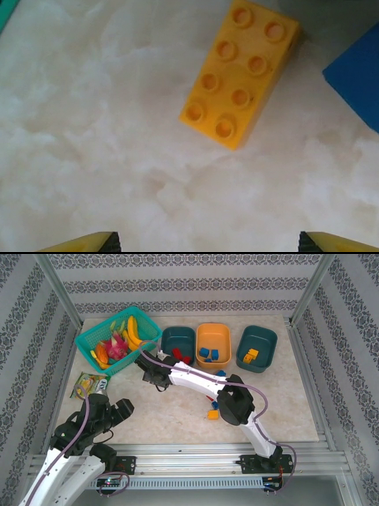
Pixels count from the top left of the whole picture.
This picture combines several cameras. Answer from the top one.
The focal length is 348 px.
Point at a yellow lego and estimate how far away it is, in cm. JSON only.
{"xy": [241, 70], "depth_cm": 15.5}
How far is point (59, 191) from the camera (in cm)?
21.7
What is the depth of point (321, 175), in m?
0.16
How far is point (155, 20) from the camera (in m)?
0.19
